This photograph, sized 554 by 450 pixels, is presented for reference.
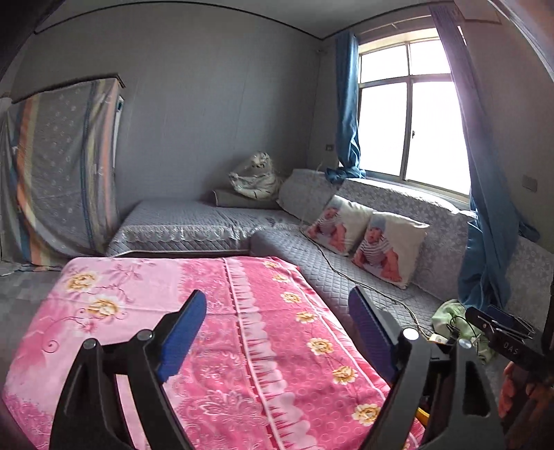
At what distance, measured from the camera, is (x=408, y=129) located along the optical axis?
4.827 ft

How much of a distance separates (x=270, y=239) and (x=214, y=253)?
402 mm

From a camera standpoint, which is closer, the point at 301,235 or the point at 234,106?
the point at 301,235

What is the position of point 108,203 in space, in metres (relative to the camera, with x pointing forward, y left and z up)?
(1.392, 1.447, 0.275)

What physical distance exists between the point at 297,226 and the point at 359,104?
1.59 m

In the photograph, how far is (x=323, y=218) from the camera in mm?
1475

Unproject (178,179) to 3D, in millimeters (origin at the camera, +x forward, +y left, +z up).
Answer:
(2038, 1050, 590)

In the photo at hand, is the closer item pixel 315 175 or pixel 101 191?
pixel 101 191

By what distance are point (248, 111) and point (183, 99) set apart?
2.454 feet

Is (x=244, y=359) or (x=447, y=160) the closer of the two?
(x=244, y=359)

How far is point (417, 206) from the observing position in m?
1.12

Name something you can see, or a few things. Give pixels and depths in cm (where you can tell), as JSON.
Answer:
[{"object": "window", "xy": [411, 114]}, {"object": "blue curtain", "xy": [485, 221]}, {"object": "grey wall", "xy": [215, 114], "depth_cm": 196.4}]

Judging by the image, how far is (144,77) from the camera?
4.687ft

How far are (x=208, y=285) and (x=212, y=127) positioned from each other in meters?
2.04

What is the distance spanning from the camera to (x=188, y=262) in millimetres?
593

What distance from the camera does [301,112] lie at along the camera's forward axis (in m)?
2.39

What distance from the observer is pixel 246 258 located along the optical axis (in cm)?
69.0

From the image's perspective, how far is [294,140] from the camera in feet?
8.16
